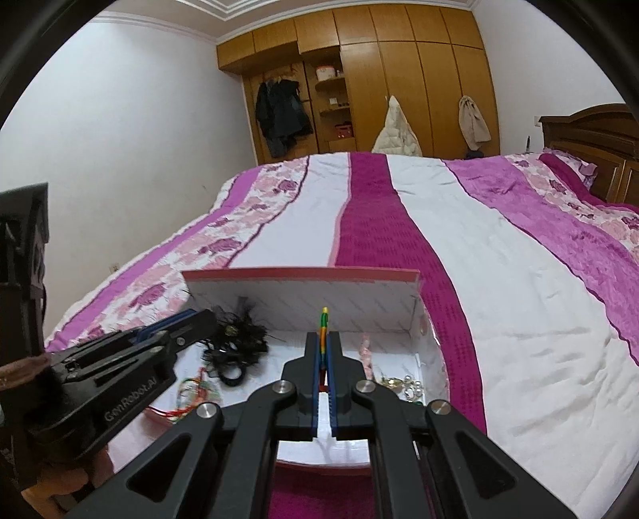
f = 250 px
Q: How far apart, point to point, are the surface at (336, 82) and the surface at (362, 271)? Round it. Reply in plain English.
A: Estimated: 289 centimetres.
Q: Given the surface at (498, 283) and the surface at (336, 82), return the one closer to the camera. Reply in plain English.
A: That's the surface at (498, 283).
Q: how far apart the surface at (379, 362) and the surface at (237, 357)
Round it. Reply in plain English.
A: Straight line: 14 centimetres.
